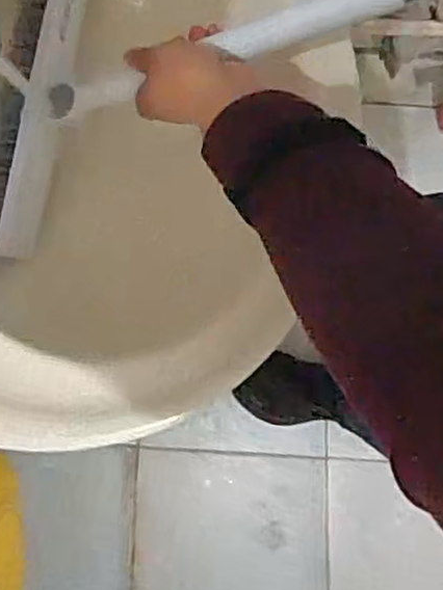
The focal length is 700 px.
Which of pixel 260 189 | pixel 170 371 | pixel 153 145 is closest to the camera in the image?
pixel 260 189

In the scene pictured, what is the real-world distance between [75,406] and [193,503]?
80.0 cm

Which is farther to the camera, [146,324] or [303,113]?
[146,324]

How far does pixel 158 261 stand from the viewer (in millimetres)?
603

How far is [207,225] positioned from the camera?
606 mm

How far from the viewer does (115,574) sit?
46.47 inches

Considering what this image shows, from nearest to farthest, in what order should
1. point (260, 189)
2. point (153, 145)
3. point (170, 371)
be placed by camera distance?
point (260, 189) < point (170, 371) < point (153, 145)

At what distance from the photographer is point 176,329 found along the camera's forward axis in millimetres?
604

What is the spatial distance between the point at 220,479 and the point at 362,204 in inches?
36.13

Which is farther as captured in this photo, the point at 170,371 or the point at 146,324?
the point at 146,324

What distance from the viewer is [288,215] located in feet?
1.261

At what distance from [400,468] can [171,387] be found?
0.678ft

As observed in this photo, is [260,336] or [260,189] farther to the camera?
[260,336]

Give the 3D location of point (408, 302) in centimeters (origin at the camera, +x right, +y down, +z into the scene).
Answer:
(8.6, 0.1, 35.1)

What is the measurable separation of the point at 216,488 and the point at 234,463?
0.048 meters

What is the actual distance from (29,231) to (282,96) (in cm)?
26.1

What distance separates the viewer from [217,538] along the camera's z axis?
48.41 inches

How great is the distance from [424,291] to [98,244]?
1.023 feet

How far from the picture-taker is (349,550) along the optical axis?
4.117ft

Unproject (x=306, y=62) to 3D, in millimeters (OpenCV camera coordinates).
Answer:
(64, -175, 520)

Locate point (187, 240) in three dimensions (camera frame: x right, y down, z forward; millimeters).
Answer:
(-30, -48, 605)

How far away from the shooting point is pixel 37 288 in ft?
1.881

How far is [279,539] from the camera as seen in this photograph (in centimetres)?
123.7
